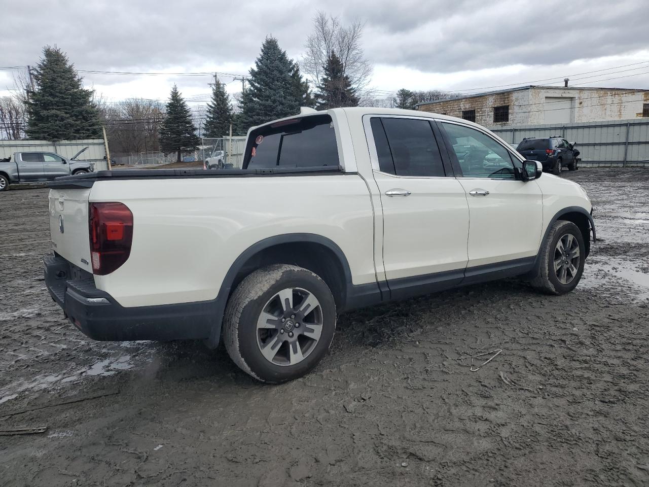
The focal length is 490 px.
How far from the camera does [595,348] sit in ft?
11.9

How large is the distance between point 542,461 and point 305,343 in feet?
5.10

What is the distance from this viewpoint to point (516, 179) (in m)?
4.53

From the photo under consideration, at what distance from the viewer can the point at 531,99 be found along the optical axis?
3453cm

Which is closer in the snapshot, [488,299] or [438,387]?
[438,387]

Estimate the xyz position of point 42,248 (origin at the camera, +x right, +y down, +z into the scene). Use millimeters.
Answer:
(-4731, 81, 8164)

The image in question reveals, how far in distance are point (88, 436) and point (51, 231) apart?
160cm

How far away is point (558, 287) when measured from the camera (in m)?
4.89

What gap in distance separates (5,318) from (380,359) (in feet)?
11.9

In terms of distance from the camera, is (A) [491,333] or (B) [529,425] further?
(A) [491,333]

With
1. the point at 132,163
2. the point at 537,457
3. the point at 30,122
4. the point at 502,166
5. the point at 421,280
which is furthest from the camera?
the point at 132,163

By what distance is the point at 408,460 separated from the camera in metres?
2.40

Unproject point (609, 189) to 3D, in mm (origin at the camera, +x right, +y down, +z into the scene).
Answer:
(9519, -1802, 16250)

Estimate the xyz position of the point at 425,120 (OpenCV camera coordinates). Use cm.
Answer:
(85, -103, 411)

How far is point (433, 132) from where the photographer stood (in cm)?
412

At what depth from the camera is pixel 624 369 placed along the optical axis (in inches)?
129

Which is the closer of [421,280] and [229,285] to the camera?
[229,285]

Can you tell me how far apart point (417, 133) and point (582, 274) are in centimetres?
321

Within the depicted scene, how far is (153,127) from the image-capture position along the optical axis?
65750mm

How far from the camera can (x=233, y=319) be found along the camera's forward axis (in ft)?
9.80

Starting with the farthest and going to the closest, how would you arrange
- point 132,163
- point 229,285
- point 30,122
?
point 132,163 > point 30,122 > point 229,285

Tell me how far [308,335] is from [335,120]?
1.60 m

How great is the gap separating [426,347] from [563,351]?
3.25 ft
